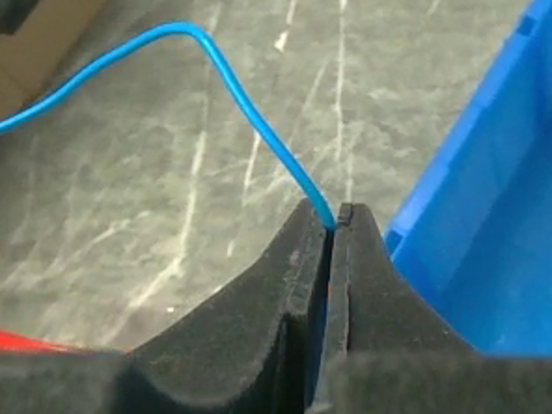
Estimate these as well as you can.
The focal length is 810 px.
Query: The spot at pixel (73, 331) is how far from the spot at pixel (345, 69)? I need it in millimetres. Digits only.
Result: 247
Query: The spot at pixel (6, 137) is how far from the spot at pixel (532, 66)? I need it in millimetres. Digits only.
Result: 390
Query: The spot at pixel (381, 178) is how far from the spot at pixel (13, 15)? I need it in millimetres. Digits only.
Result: 239
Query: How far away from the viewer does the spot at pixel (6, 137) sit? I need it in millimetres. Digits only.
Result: 619
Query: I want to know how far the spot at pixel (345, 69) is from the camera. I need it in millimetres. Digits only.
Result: 557
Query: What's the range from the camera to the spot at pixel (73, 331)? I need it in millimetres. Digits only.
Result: 545
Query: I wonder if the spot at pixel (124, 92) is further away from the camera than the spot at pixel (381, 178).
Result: yes
